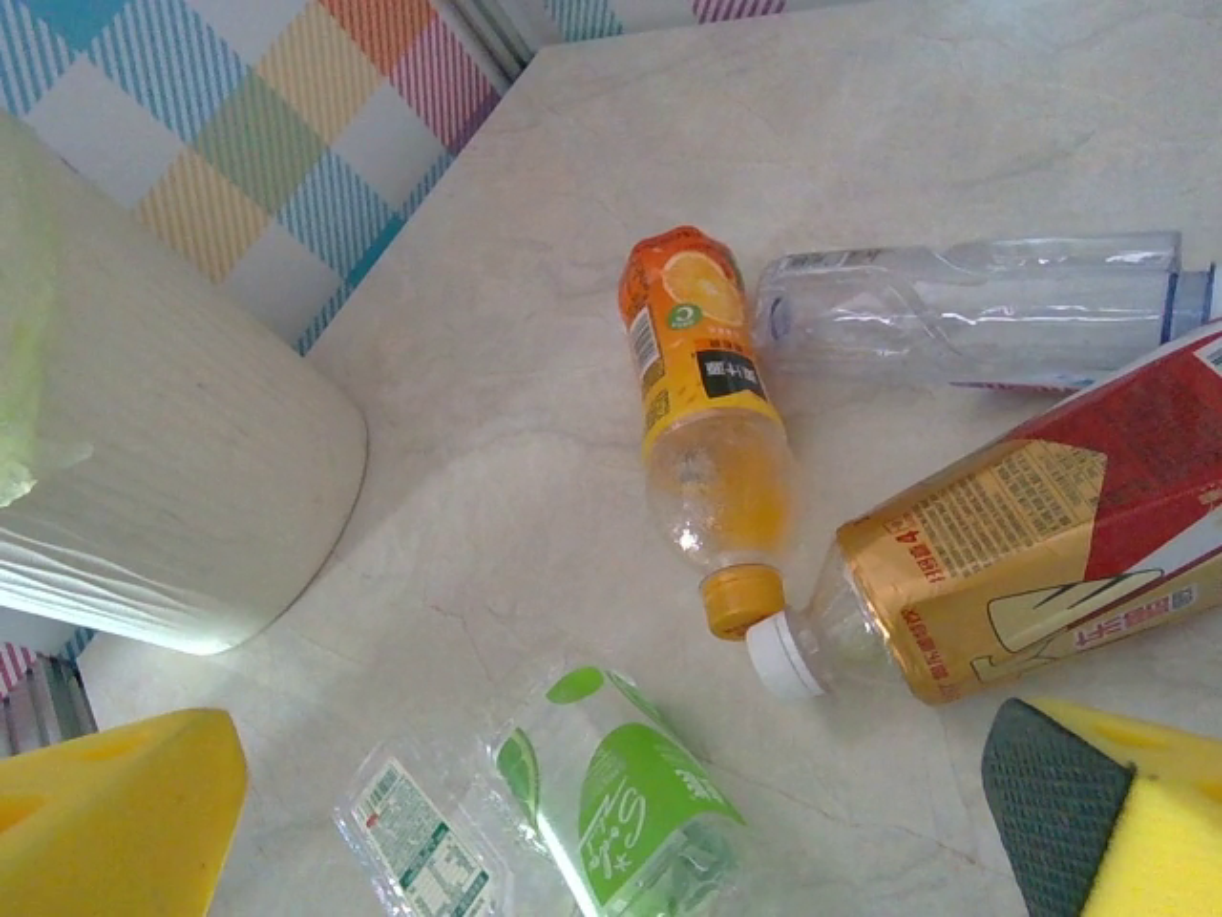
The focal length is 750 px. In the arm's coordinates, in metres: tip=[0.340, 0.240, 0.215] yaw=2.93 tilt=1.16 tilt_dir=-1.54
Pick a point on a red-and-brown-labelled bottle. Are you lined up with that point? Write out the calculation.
Red-and-brown-labelled bottle: at (1032, 553)
Spot straight below the gripper: (932, 905)
Error right in the picture ≈ 0.059 m
Error up in the picture ≈ 0.076 m
Picture right, in the arm's axes = (cos(yaw), sin(yaw)) = (cos(2.93), sin(2.93)) = (-0.978, 0.210)
Picture up, in the arm's axes = (-sin(yaw), cos(yaw)) = (-0.210, -0.978)
Move = error right * picture right + error up * picture up = 0.059 * (-0.978, 0.210) + 0.076 * (-0.210, -0.978) = (-0.074, -0.062) m
Goal = tip + move = (0.340, 0.240) + (-0.074, -0.062) = (0.266, 0.178) m
Distance to move = sqrt((-0.074)^2 + (-0.062)^2) = 0.097 m
Lined up (within 0.02 m)? 0.097 >= 0.02, so no
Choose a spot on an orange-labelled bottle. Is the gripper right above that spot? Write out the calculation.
Orange-labelled bottle: at (705, 421)
Spot straight below the gripper: (932, 905)
Error right in the picture ≈ -0.034 m
Error up in the picture ≈ 0.167 m
Picture right, in the arm's axes = (cos(yaw), sin(yaw)) = (cos(2.93), sin(2.93)) = (-0.978, 0.210)
Picture up, in the arm's axes = (-sin(yaw), cos(yaw)) = (-0.210, -0.978)
Move = error right * picture right + error up * picture up = -0.034 * (-0.978, 0.210) + 0.167 * (-0.210, -0.978) = (-0.002, -0.170) m
Goal = tip + move = (0.340, 0.240) + (-0.002, -0.170) = (0.338, 0.070) m
Distance to move = sqrt((-0.002)^2 + (-0.170)^2) = 0.170 m
Lined up (within 0.02 m)? 0.170 >= 0.02, so no
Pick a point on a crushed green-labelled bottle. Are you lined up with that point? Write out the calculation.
Crushed green-labelled bottle: at (640, 803)
Spot straight below the gripper: (932, 905)
Error right in the picture ≈ -0.073 m
Error up in the picture ≈ 0.028 m
Picture right, in the arm's axes = (cos(yaw), sin(yaw)) = (cos(2.93), sin(2.93)) = (-0.978, 0.210)
Picture up, in the arm's axes = (-sin(yaw), cos(yaw)) = (-0.210, -0.978)
Move = error right * picture right + error up * picture up = -0.073 * (-0.978, 0.210) + 0.028 * (-0.210, -0.978) = (0.066, -0.043) m
Goal = tip + move = (0.340, 0.240) + (0.066, -0.043) = (0.406, 0.197) m
Distance to move = sqrt(0.066^2 + (-0.043)^2) = 0.079 m
Lined up (within 0.02 m)? 0.079 >= 0.02, so no
